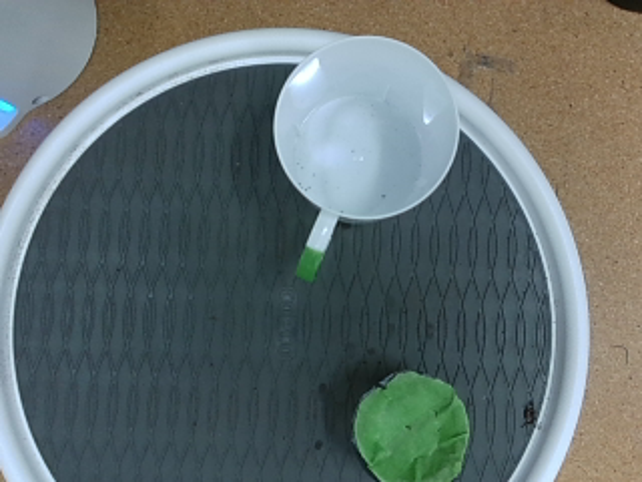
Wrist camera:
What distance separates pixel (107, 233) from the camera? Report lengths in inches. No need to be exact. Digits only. 12
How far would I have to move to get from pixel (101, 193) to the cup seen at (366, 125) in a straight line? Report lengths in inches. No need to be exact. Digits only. 6
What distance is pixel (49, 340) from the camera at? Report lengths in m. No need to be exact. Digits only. 0.31
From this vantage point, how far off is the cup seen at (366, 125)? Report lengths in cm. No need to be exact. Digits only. 31
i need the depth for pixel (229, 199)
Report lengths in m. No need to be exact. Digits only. 0.32
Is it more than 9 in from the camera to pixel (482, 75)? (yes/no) Yes.
